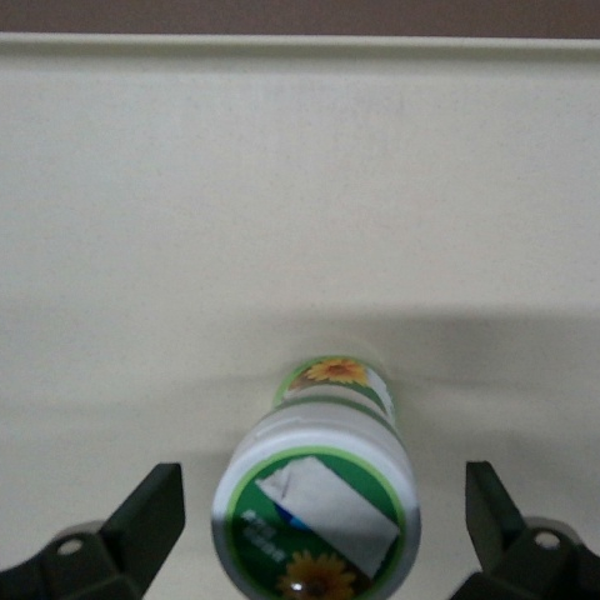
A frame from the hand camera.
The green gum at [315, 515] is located 3.8 cm from the end effector's fingertips.
